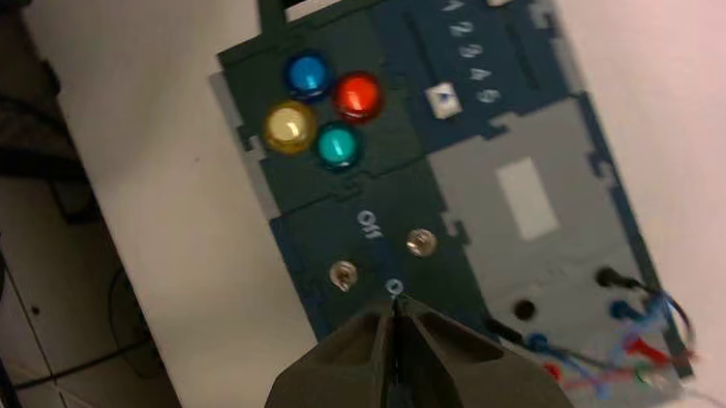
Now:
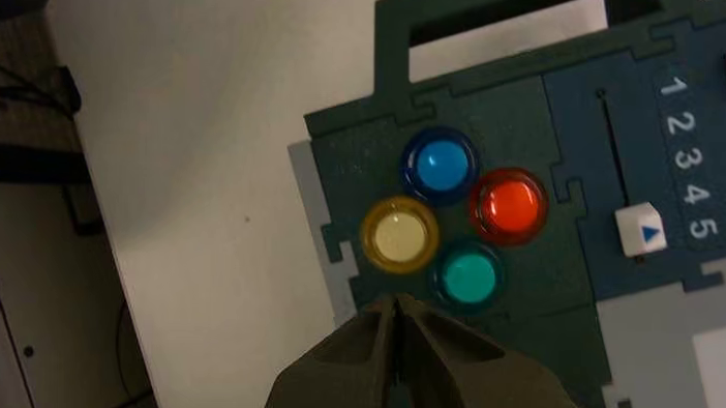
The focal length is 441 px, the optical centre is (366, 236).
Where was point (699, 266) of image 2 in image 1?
[488, 121]
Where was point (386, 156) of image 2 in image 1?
[274, 75]
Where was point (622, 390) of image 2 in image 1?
[455, 215]
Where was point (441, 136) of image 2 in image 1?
[306, 55]
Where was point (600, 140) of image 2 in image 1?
[412, 46]
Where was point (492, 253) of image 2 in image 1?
[351, 128]
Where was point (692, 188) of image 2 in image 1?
[474, 70]
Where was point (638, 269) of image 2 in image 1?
[451, 129]
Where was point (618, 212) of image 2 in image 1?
[427, 90]
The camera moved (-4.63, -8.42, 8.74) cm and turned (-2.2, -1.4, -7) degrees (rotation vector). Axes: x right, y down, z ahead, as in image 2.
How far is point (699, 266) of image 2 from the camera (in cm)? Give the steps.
Same point in image 1: (488, 121)
Lens distortion: small
Corrected for the turn = (488, 121) rotated by (2.2, 1.4, 7) degrees = (515, 119)
Parallax in x = 515 - 699 = -184 px
Pixels from centre = 515 - 366 = 149 px
Depth = (focal length * move right - pixels from centre * move ahead) / parallax = (441 * (-4.63) - 149 * 8.74) / (-184) = (-2041.83 - 1302.26) / (-184) = -3344.09 / (-184) = 18.2 cm
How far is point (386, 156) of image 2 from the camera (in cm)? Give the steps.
Same point in image 1: (274, 75)
Lens distortion: small
Corrected for the turn = (274, 75) rotated by (2.2, 1.4, 7) degrees = (305, 47)
Parallax in y = 47 - 156 = -109 px
Pixels from centre = 47 - 236 = -189 px
Depth = (focal length * move down - pixels from centre * move ahead) / parallax = (441 * (-8.42) - (-189) * 8.74) / (-109) = (-3713.22 - (-1651.86)) / (-109) = -2061.36 / (-109) = 18.9 cm
